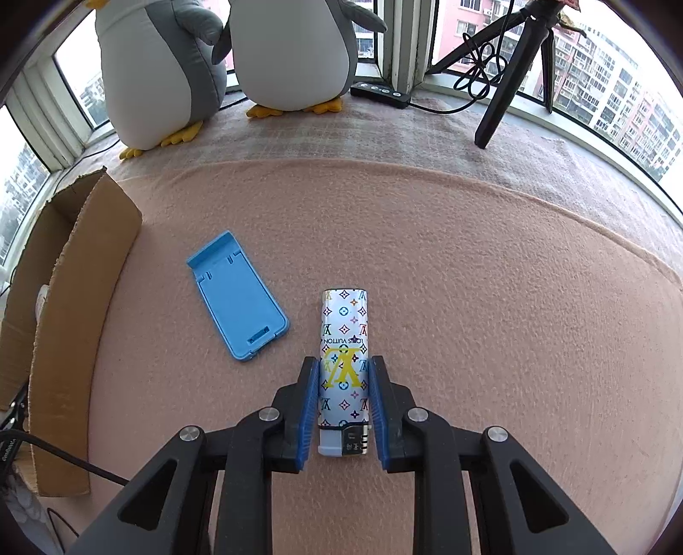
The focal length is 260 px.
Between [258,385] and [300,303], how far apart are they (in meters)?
0.05

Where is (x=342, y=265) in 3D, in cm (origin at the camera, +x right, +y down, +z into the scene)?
(0.0, -1.7, 14.9)

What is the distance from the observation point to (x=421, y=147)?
0.632 ft

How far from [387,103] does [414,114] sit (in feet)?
0.11

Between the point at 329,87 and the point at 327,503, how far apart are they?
0.32 m

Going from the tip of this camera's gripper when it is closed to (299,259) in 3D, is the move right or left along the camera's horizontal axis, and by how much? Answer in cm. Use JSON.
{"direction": "left", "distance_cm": 2.7}

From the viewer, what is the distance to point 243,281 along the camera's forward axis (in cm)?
14.4

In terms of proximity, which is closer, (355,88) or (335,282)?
(335,282)

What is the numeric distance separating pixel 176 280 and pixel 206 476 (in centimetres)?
13.6

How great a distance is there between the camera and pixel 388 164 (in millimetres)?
177

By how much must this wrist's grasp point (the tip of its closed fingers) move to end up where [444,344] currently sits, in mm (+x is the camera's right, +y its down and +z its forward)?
(52, -11, 0)

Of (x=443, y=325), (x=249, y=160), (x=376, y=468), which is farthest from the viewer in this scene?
(x=249, y=160)

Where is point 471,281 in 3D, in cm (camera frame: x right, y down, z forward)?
(7.6, -0.9, 14.2)

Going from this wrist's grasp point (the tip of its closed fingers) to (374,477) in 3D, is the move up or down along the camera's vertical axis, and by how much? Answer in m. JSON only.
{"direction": "down", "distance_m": 0.052}

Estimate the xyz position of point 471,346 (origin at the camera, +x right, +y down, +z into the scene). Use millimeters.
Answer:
(69, 27, 128)

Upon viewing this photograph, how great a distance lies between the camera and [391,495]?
10.1cm

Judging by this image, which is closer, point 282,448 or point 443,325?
point 282,448

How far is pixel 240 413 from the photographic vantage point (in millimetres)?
120

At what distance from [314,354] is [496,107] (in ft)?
0.83

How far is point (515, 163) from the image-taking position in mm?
188

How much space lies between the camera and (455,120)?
0.21 m

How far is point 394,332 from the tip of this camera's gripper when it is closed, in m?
0.03

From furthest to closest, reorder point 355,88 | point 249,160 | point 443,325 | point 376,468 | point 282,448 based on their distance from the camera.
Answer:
point 355,88
point 249,160
point 443,325
point 376,468
point 282,448

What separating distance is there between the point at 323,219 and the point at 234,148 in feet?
0.44

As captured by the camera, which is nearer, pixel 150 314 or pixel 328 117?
pixel 150 314

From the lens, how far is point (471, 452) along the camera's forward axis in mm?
60

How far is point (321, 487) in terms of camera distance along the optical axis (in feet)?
0.34
